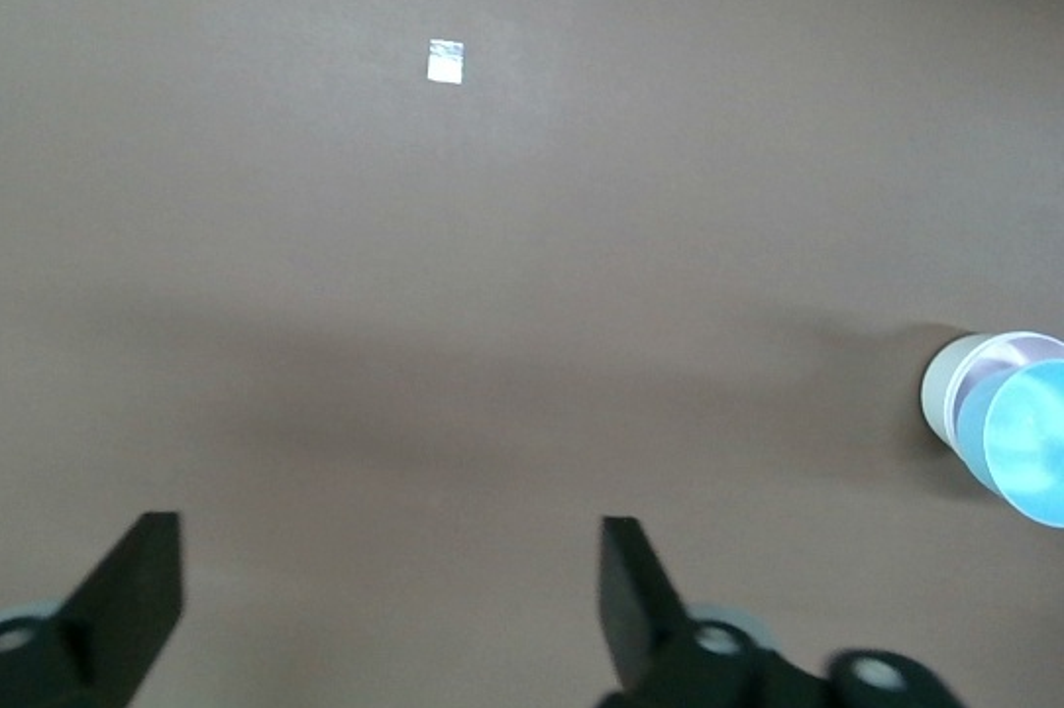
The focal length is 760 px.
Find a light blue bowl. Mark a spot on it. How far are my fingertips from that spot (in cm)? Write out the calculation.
Where the fingertips would meet: at (394, 535), depth ≈ 16.4 cm
Light blue bowl: at (1010, 426), depth ≈ 55.0 cm
Ahead = object depth - fingertip depth = 55.0 - 16.4 = 38.6 cm
Right of the fingertips ≈ 42.5 cm
Down from the fingertips ≈ 6.8 cm
Distance = sqrt(ahead^2 + right^2 + down^2) = sqrt(38.6^2 + 42.5^2 + 6.8^2) = 57.8 cm
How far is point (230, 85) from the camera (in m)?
0.574
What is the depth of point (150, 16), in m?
0.565
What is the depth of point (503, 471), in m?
0.616
